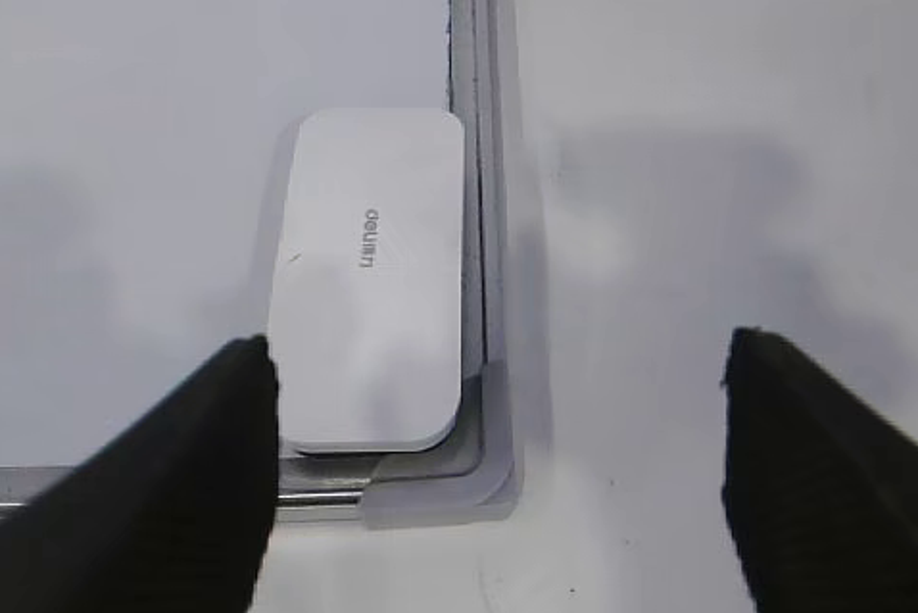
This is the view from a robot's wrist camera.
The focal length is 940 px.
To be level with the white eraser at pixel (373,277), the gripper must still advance 16cm.
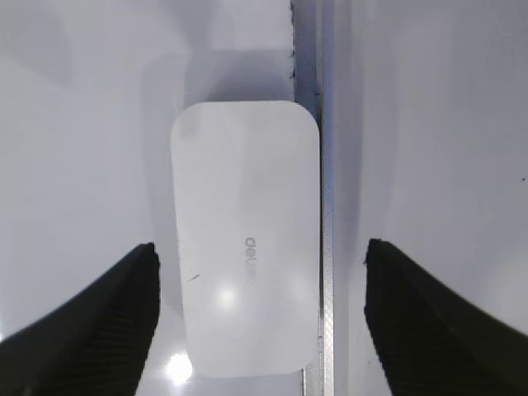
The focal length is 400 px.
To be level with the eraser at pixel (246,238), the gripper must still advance 5cm.
